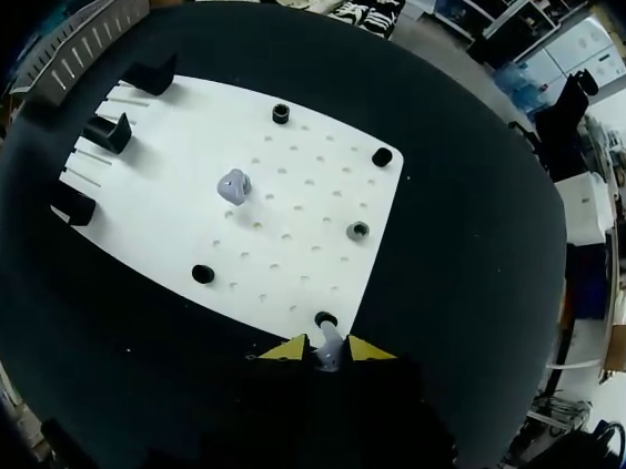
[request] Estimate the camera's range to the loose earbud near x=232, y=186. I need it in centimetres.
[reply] 11 cm
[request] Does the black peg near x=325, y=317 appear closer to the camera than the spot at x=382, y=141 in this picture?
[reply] yes
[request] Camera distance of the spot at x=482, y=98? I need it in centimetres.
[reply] 139 cm
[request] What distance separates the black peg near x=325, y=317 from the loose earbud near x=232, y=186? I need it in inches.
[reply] 4 in
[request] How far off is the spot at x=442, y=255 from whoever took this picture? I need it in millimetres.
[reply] 173 mm
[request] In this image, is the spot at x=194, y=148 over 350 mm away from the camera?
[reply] no
